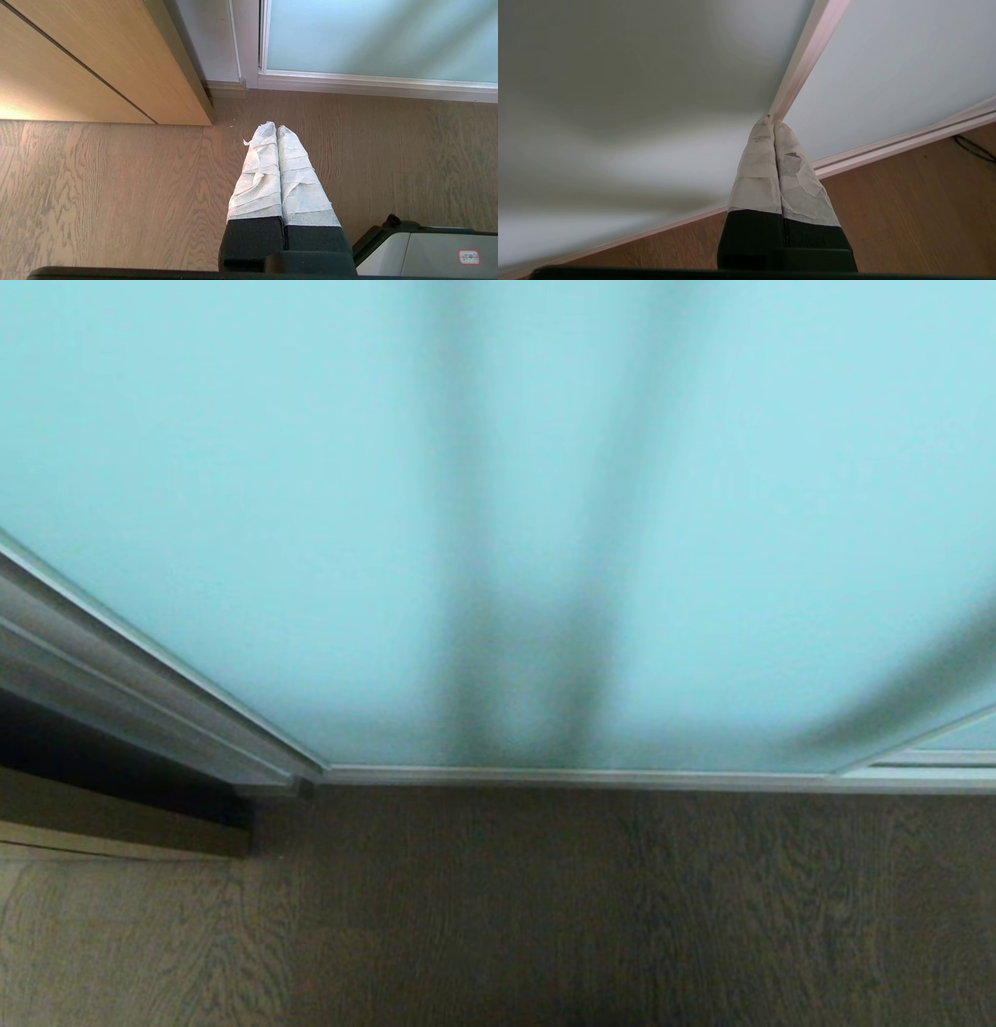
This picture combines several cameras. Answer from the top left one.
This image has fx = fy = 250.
How much depth separates the wooden door @ (79, 56) from point (251, 98) (mm)? Roughly is fine. -> 388
In this image, which is closer: point (23, 238) or point (166, 103)? -> point (166, 103)
Quick one: point (462, 45) nearer the lens than point (73, 234)? -> Yes.
Estimate the camera's range to point (59, 208). (Unit: mm) Roughly is fine. -> 696
Where along the depth axis is point (295, 91), counting from the camera (mm)? Roughly is fine. -> 772
Estimate the real-world distance between point (251, 98) and the wooden door @ (79, 56). (Unit: mm) Roughly is fine. -> 467
